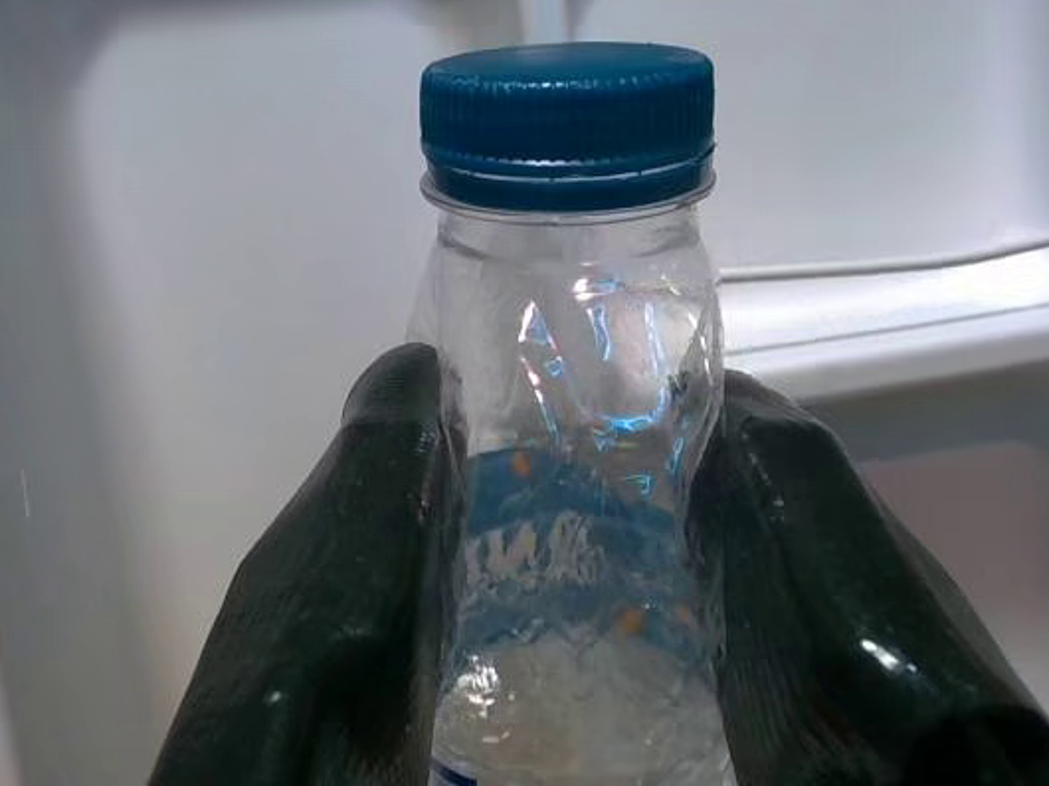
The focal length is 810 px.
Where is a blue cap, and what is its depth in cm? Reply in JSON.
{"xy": [565, 125], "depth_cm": 7.0}
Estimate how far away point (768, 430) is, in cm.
7.7
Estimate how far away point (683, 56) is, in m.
0.08
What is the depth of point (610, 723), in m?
0.09
